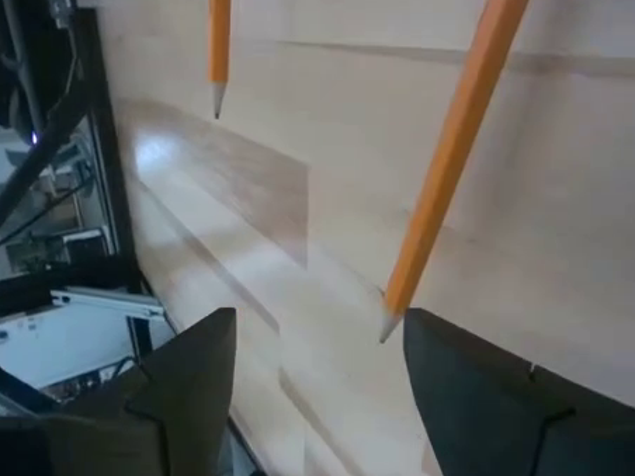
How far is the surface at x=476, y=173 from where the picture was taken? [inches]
3.6 inches

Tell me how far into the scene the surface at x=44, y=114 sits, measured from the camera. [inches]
18.1 inches

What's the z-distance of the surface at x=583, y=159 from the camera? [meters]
0.075 meters

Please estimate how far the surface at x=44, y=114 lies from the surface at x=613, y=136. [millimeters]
526 millimeters

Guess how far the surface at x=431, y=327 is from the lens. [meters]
0.094 meters

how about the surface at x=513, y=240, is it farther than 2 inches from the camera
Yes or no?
yes

